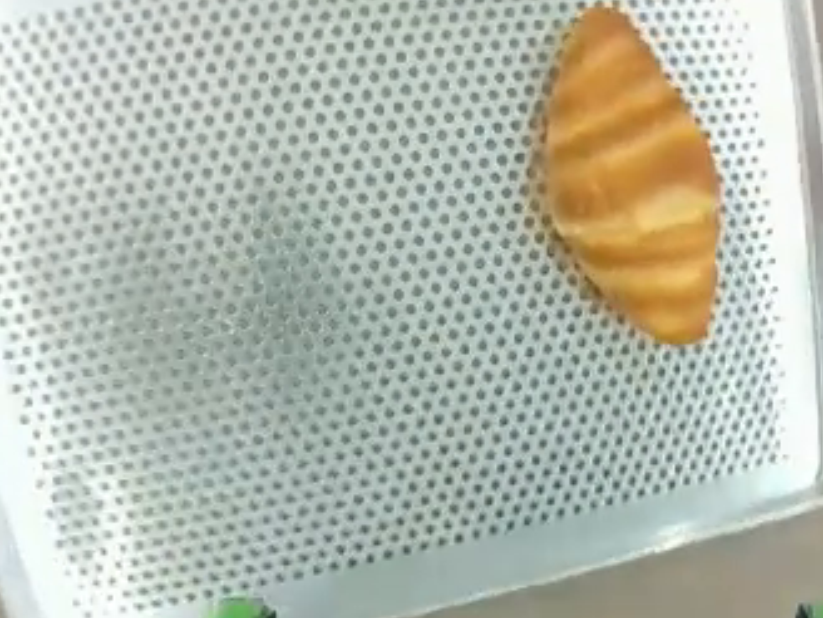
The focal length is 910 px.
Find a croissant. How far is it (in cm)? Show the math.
Location: (626, 172)
Endpoints: (570, 28), (688, 343)
Span in the image = √((688 − 570)² + (343 − 28)²) = 336 px
True span ≈ 14.1 cm
Depth = focal length × true span ÷ span in the image = 910 × 14.1 ÷ 336 = 38.2 cm
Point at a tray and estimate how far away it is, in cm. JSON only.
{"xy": [237, 295], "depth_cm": 35.7}
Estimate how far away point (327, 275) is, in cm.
36.6
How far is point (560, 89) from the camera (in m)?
0.359
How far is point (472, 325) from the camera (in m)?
0.388
